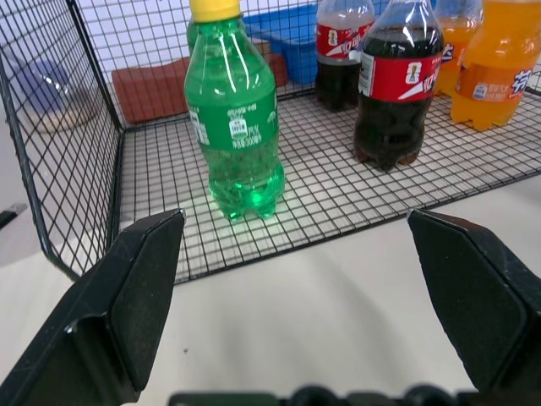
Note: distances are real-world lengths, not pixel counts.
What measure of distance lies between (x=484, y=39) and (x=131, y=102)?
0.392m

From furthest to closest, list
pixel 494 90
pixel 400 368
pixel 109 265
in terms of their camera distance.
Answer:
pixel 494 90
pixel 400 368
pixel 109 265

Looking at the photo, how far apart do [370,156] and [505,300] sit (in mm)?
266

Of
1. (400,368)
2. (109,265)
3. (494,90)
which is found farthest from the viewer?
(494,90)

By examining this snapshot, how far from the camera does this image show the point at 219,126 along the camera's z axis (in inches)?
8.89

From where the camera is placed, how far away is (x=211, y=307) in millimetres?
223

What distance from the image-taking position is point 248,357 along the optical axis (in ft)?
0.639

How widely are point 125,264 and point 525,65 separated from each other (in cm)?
39.0

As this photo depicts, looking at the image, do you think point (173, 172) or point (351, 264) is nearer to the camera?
point (351, 264)

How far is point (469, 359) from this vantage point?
0.250ft

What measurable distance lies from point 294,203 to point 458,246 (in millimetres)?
223

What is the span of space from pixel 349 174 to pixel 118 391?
29.0 centimetres

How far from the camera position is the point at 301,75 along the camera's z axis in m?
0.475

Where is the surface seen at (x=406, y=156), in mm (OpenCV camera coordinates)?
(126, -44, 311)

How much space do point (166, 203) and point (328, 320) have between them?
0.601 ft

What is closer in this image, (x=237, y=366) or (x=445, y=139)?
(x=237, y=366)

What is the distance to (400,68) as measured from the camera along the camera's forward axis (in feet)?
0.843

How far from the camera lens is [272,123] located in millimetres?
241

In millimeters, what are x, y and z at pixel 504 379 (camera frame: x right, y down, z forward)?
(46, 35, 66)

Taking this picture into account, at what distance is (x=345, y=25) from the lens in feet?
1.153

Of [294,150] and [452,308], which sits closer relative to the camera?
[452,308]

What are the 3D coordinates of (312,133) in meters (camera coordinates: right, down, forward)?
(0.049, -0.084, 0.397)

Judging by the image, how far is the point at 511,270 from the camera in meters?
0.067
